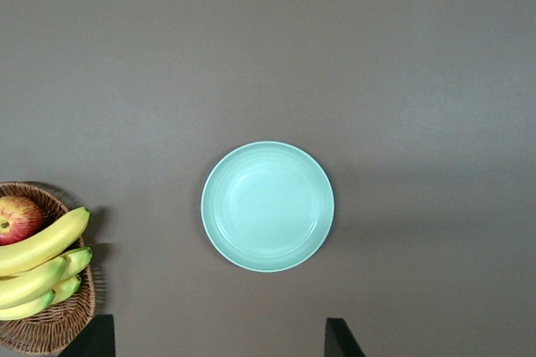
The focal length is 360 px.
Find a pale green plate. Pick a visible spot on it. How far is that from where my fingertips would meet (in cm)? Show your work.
Where the fingertips would meet: at (220, 338), depth ≈ 16.4 cm
Pale green plate: at (268, 203), depth ≈ 55.6 cm
Ahead = object depth - fingertip depth = 55.6 - 16.4 = 39.2 cm
Right of the fingertips ≈ 4.9 cm
Down from the fingertips ≈ -6.2 cm
Distance = √(ahead² + right² + down²) = √(39.2² + 4.9² + (-6.2)²) = 40.0 cm
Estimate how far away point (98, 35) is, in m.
0.53
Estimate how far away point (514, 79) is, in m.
0.53
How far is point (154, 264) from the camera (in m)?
0.58
